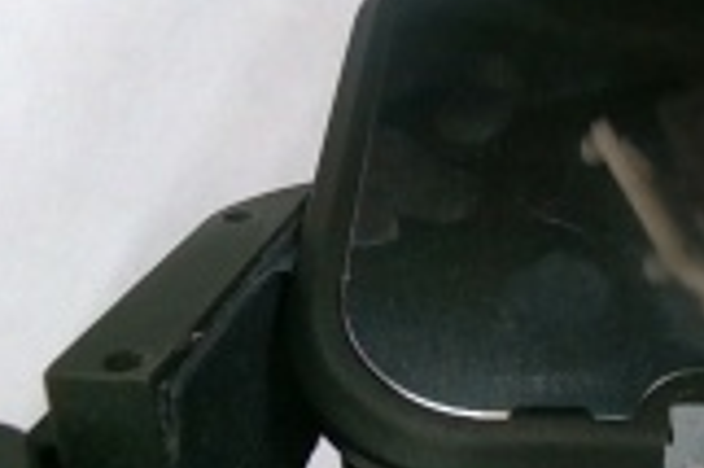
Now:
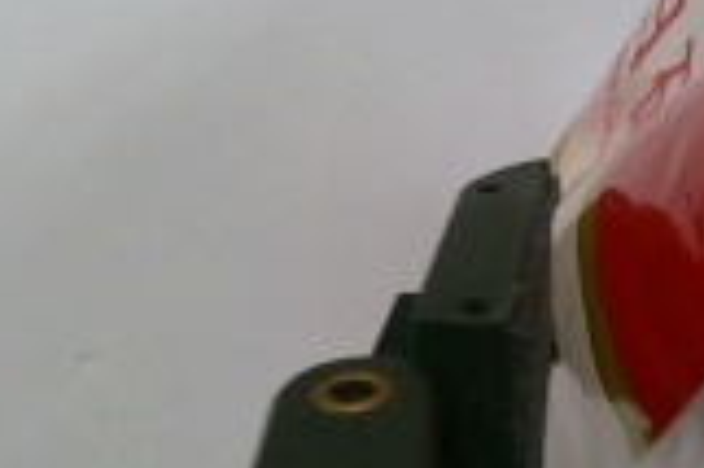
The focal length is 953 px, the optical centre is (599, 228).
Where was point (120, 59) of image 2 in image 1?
out of view
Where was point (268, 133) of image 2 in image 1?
out of view
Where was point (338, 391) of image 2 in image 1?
on the gripper
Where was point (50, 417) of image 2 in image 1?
out of view
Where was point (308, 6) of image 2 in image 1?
out of view
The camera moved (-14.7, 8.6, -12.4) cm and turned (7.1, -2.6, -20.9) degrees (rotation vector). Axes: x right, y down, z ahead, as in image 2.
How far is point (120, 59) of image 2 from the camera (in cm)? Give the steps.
Same point in image 1: out of view, so can't triangulate
Estimated depth ~ 24.6 cm
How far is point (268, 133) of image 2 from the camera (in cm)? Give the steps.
Same point in image 1: out of view, so can't triangulate
Estimated depth ~ 24.4 cm
